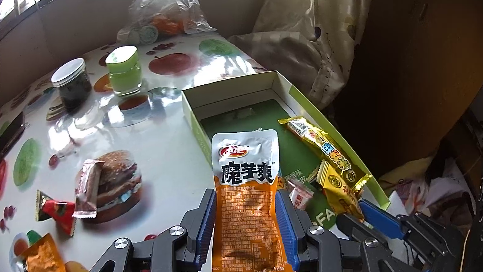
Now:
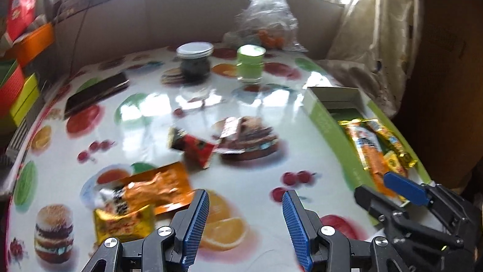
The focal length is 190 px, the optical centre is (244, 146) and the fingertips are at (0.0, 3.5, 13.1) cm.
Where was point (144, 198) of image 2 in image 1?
out of view
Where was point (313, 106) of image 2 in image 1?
[190, 117]
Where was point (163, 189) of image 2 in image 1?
[46, 263]
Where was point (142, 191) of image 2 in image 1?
[35, 265]
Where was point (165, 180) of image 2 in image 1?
[45, 253]
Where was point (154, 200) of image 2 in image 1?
out of view
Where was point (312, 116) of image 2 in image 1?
[193, 132]
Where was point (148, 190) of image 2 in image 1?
[38, 264]
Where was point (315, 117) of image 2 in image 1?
[195, 134]
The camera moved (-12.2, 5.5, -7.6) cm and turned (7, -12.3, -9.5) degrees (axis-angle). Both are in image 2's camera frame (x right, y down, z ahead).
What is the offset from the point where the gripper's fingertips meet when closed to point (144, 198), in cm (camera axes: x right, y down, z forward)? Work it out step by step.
Same point in image 1: out of view, so can't triangulate
Depth by eye ~ 17.8 cm
Right of the camera ~ -10.7 cm
Down from the camera ~ 5.5 cm
From the fingertips = (right, down, depth) - fingertips = (-10.7, 5.5, 17.8) - (0.0, 3.5, 13.1) = (-10.7, 2.0, 4.7) cm
Between the fingers? no
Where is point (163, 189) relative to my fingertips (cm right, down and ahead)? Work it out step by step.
Same point in image 1: (46, 263)
Lens distortion: too large to triangulate
Depth by eye ~ 18.9 cm
Right of the camera ~ -8.8 cm
Down from the camera ~ 4.7 cm
From the fingertips = (right, down, depth) - fingertips = (-8.8, 4.7, 18.9) - (0.0, 3.5, 13.1) = (-8.8, 1.2, 5.8) cm
Between the fingers? no
